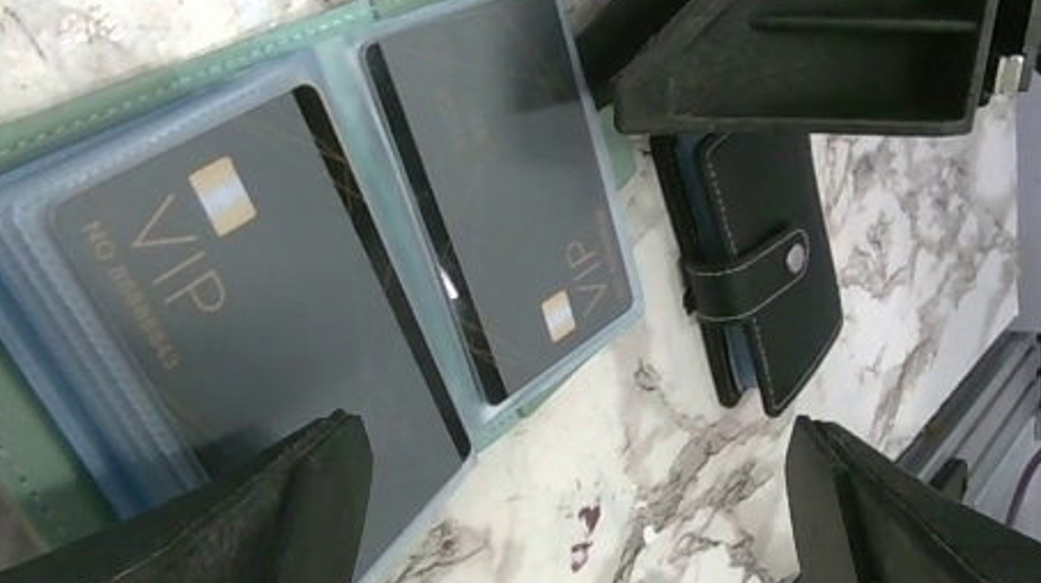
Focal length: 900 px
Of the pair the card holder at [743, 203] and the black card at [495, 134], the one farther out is the card holder.
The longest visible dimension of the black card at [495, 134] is 84 mm.
